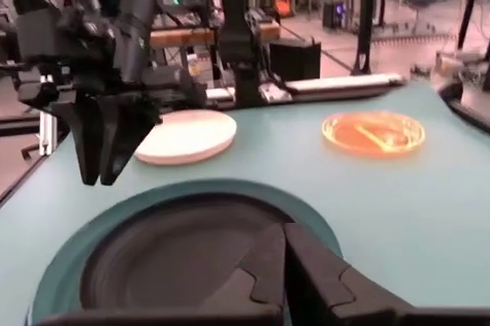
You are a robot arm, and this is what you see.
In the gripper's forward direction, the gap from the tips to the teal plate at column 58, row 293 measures 121mm.
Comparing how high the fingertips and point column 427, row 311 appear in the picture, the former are higher.
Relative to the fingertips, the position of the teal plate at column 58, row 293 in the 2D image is lower.
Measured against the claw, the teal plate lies left.
